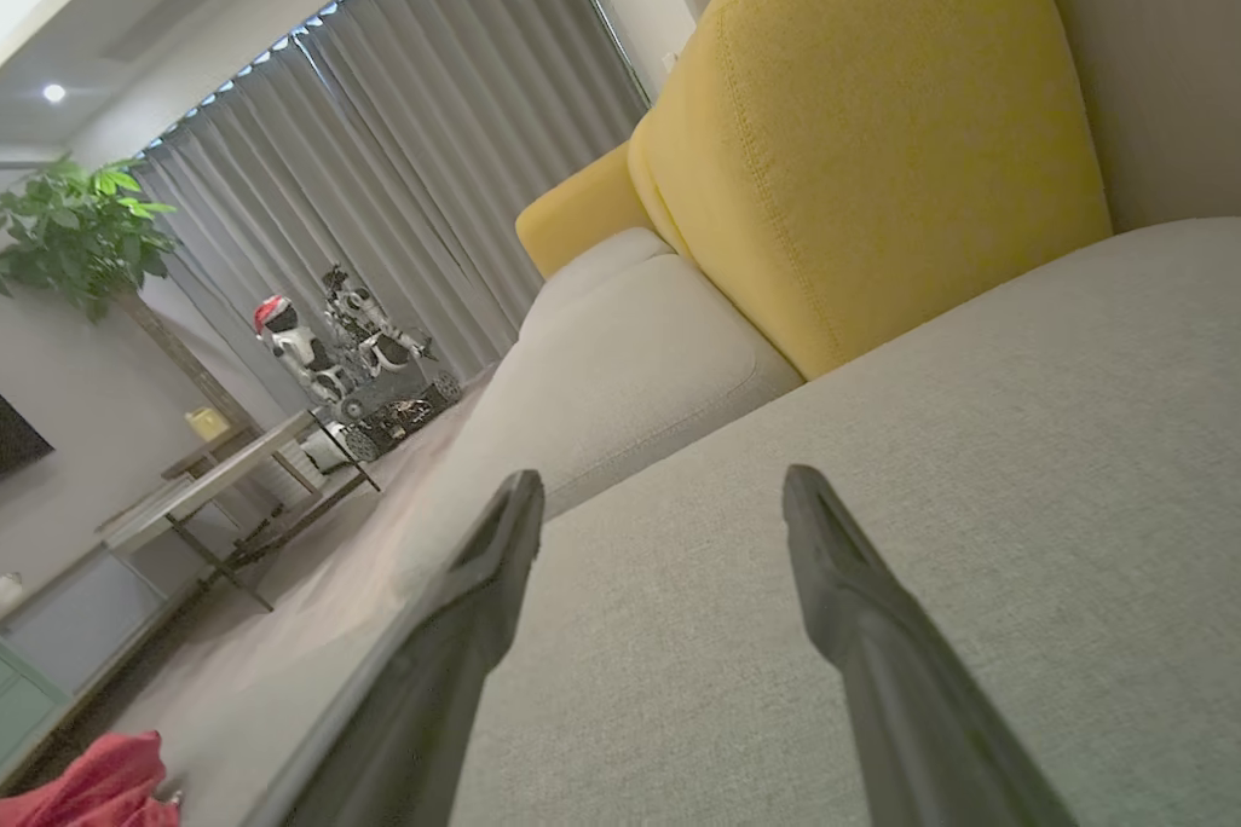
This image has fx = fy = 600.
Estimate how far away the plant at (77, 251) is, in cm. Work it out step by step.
Real size ≈ 64.3 cm
Edge pixels: (72, 305), (85, 172)
Size in pixels = √((85 - 72)² + (305 - 172)²) = 134 px
Depth = focal length × real size / size in pixels = 600 × 64.3 / 134 = 287.9 cm
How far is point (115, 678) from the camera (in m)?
2.377
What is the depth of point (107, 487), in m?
2.596
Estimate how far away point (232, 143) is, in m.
3.319
